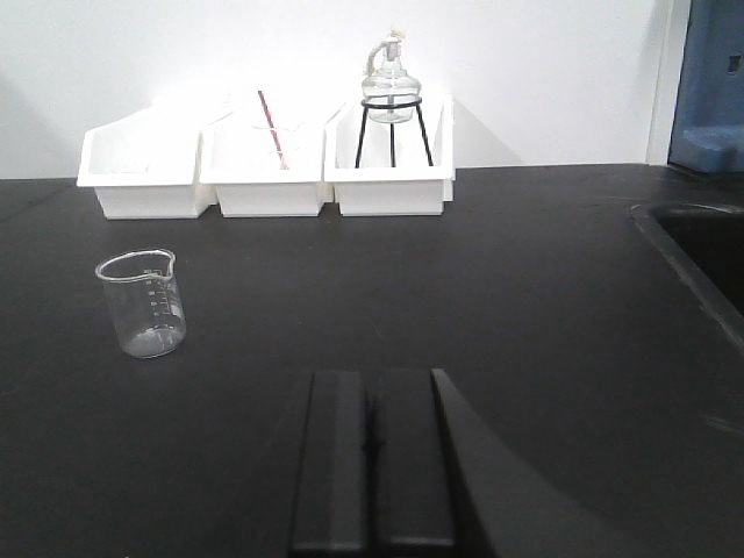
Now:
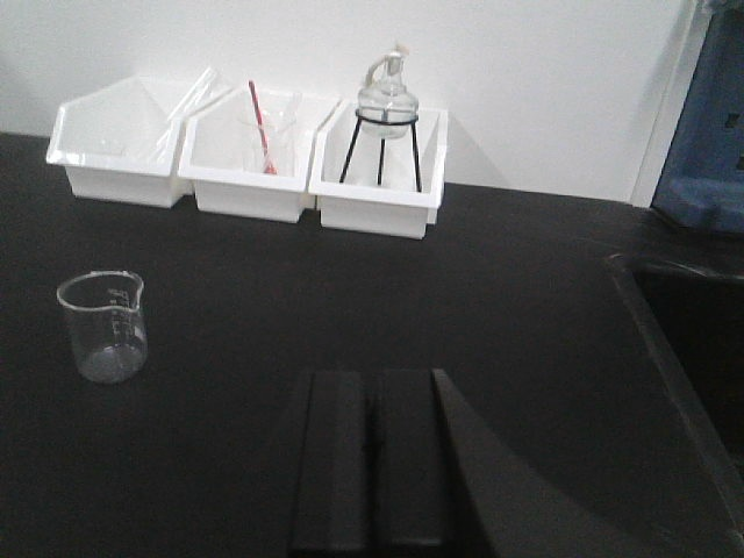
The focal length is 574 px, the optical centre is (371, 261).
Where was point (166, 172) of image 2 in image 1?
[189, 181]
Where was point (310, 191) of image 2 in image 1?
[326, 179]
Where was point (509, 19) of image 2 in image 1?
out of view
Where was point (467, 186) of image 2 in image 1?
[481, 168]
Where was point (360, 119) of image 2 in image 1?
[367, 107]
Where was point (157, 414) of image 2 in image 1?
[200, 379]
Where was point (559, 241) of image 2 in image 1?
[578, 200]
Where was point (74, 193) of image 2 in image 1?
[107, 215]
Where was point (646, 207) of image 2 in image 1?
[663, 164]
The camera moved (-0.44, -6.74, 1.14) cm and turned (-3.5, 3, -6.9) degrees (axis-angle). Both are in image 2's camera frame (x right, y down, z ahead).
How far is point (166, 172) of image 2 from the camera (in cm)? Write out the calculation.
In image 1: (189, 181)
Lens distortion: small
With the camera's turn undone = (189, 181) rotated by (3.5, -3, 6.9) degrees = (167, 119)
Parallax in y = 119 - 172 = -53 px
Pixels from centre = 119 - 261 = -142 px
Depth = (focal length · move down - pixels from centre · move ahead) / parallax = (574 · (-6.74) - (-142) · 1.14) / (-53) = (-3868.76 - (-161.88)) / (-53) = -3706.88 / (-53) = 69.9 cm
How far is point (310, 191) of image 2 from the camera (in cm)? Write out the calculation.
In image 1: (326, 179)
Lens distortion: small
With the camera's turn undone = (326, 179) rotated by (3.5, -3, 6.9) degrees = (308, 136)
Parallax in y = 136 - 191 = -55 px
Pixels from centre = 136 - 261 = -125 px
Depth = (focal length · move down - pixels from centre · move ahead) / parallax = (574 · (-6.74) - (-125) · 1.14) / (-55) = (-3868.76 - (-142.5)) / (-55) = -3726.26 / (-55) = 67.8 cm
